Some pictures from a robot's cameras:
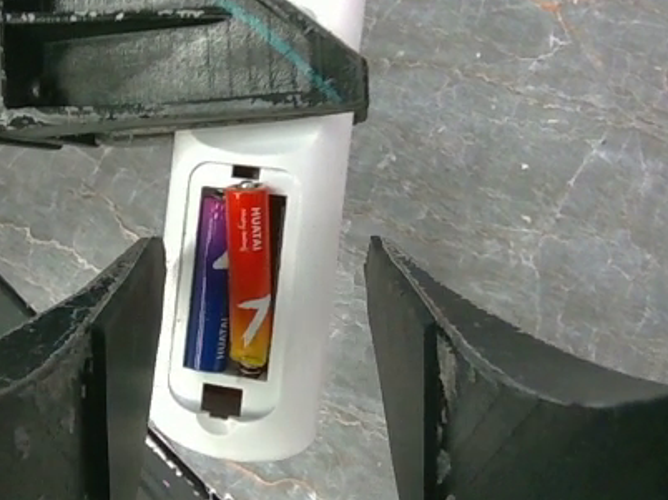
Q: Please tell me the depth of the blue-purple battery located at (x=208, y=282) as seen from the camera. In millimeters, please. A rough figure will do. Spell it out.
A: one hundred fifty-five millimetres
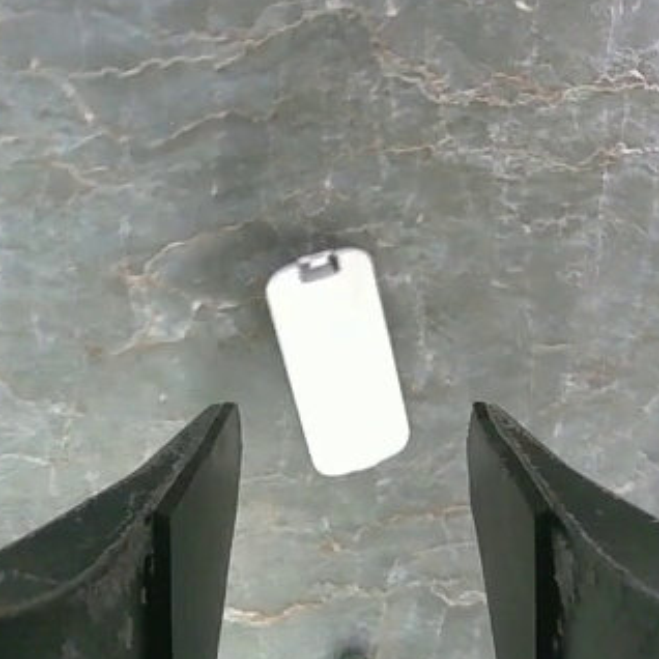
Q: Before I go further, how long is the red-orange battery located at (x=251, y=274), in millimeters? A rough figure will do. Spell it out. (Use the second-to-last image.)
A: forty-five millimetres
